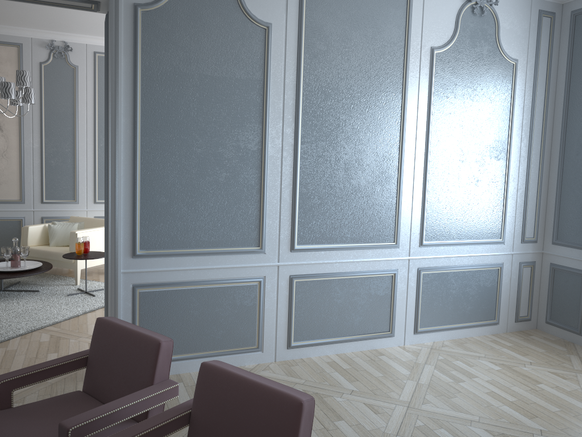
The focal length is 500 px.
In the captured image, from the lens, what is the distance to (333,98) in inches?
132

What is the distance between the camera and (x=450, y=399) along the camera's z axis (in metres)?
2.91

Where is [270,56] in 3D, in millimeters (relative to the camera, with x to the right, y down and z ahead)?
(-126, -954, 3145)

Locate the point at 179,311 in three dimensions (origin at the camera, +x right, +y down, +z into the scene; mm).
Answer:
(-681, 624, 3090)

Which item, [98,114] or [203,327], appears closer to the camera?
[203,327]

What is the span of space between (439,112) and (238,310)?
201 centimetres

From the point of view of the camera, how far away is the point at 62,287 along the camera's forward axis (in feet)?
16.5

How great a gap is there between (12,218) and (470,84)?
17.0 ft

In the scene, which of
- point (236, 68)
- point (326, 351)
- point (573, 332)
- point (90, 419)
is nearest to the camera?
point (90, 419)

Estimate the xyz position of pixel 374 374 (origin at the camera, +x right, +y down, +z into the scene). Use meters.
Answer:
(0.53, 1.05, 3.22)

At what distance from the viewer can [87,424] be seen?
1.65 metres

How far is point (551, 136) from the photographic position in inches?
162

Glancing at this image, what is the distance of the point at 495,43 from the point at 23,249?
4.48 metres

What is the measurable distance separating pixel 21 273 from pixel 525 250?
4412 millimetres

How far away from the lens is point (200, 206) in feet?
10.1

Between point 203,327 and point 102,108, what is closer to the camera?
point 203,327

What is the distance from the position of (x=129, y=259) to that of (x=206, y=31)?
1.42m

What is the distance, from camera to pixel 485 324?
403cm

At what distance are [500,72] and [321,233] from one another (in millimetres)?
1899

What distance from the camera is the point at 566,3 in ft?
13.1

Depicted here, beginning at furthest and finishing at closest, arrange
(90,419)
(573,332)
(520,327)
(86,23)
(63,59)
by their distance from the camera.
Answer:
(63,59), (86,23), (520,327), (573,332), (90,419)

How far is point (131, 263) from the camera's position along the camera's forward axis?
2.95 meters

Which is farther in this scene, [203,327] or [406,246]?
[406,246]
